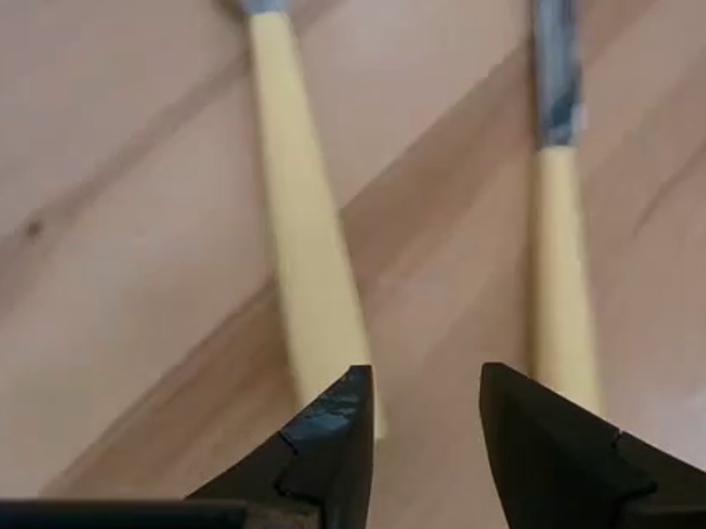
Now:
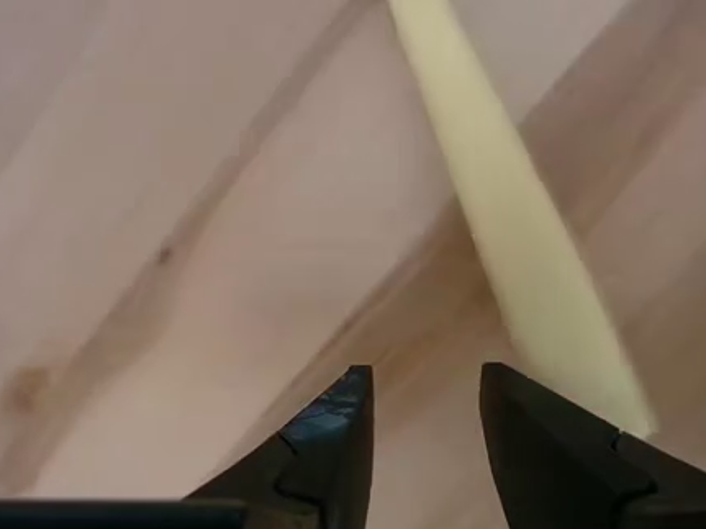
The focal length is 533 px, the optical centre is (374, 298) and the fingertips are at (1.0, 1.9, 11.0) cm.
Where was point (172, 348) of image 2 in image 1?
[25, 334]
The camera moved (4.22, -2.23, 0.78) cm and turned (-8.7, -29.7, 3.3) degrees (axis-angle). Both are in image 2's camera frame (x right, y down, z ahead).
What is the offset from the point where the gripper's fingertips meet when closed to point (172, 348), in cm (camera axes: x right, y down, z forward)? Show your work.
In image 1: (25, 334)
Lens distortion: small
Without the rotation = (25, 334) rotated by (8.7, 29.7, -3.3) degrees = (342, 262)
Disparity in x = 342 − 172 = 170 px
Pixels from centre = 342 − 374 = -32 px
Depth = (focal length × move right − pixels from centre × move ahead) ÷ disparity = (533 × 4.22 − (-32) × 0.78) ÷ 170 = (2249.26 − (-24.96)) ÷ 170 = 2274.22 ÷ 170 = 13.4 cm
Right of the camera = (x − centre x) × depth ÷ focal length = (172 − 374) × 13.4 ÷ 533 = -5.1 cm
Down from the camera = (y − centre y) × depth ÷ focal length = (348 − 298) × 13.4 ÷ 533 = 1.3 cm
From the fingertips = (right, down, depth) − fingertips = (-5.1, 1.3, 13.4) − (1.0, 1.9, 11.0) = (-6.1, -0.6, 2.4) cm
Would the fingertips close on that exact spot? no
